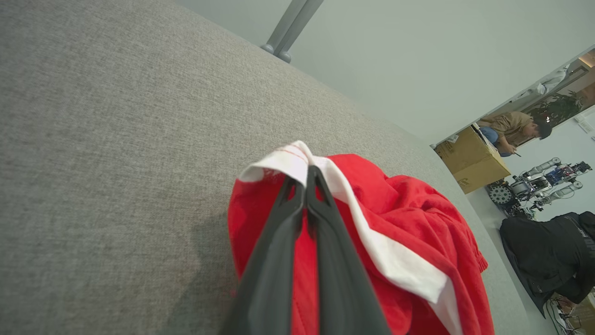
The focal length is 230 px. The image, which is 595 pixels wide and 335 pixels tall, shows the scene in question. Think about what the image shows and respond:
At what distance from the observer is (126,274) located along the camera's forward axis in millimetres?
92

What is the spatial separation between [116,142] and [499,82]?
1.103 m

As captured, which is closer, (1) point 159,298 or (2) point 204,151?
(1) point 159,298

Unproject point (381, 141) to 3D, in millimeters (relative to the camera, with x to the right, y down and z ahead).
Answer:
(128, -29, 347)

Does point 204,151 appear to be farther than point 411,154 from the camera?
No

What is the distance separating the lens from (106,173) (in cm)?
10.5

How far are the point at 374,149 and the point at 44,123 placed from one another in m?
0.306

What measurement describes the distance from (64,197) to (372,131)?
0.337 metres

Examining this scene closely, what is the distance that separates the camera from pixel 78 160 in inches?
3.96

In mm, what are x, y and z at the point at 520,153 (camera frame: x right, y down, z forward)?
(2600, -83, 2573)

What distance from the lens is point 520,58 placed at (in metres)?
0.718

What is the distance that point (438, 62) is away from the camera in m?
0.699

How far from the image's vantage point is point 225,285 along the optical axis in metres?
0.112

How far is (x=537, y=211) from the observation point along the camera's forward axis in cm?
208.4

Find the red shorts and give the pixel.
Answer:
(405, 210)

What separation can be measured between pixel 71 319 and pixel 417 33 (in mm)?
791

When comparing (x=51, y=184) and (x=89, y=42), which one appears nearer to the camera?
(x=51, y=184)

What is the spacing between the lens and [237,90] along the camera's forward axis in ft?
0.650
